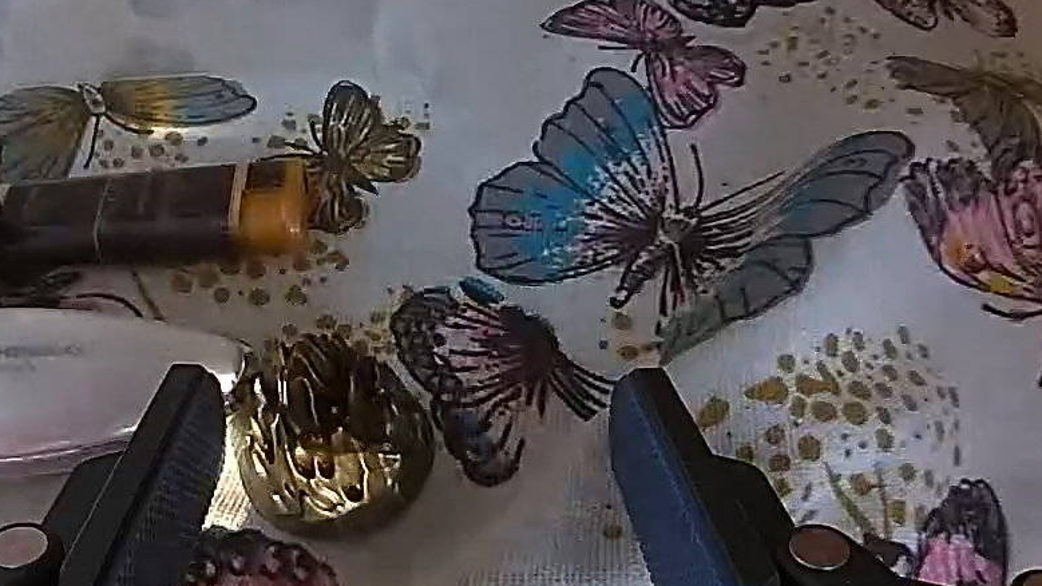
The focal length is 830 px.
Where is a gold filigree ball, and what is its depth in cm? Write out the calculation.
Location: (329, 439)
Endpoints: (319, 331), (348, 537)
Size in the image = sqrt((348 - 319)^2 + (537 - 331)^2) = 208 px
Physical size ≈ 3.4 cm
Depth = focal length * physical size / size in the image = 830 * 3.4 / 208 = 13.6 cm
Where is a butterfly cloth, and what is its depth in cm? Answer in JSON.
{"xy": [702, 157], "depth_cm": 18.2}
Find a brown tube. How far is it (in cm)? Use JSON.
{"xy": [155, 212], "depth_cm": 16.7}
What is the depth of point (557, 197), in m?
0.176
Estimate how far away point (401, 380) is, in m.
0.145
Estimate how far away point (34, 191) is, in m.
0.174
